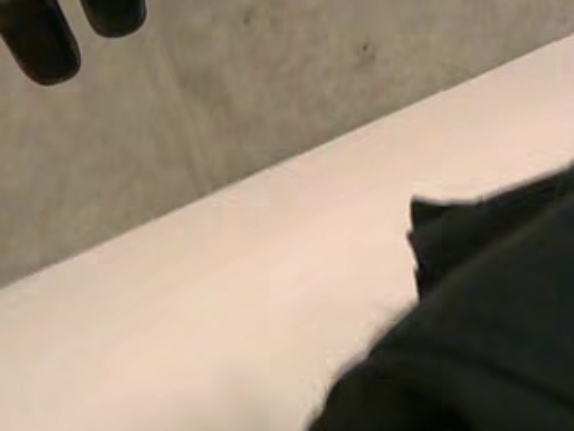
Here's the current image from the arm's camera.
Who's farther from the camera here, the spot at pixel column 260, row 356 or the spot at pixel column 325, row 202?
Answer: spot at pixel column 325, row 202
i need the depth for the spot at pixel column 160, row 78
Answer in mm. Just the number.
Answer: 680
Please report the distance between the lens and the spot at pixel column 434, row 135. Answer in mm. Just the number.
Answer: 662
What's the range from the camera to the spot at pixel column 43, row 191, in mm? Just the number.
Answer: 659
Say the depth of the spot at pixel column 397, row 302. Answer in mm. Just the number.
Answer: 411
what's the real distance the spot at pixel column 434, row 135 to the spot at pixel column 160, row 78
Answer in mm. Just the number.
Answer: 265
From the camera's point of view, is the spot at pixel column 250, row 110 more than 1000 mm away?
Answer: no
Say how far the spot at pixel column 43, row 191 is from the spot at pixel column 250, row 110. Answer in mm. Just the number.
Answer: 214
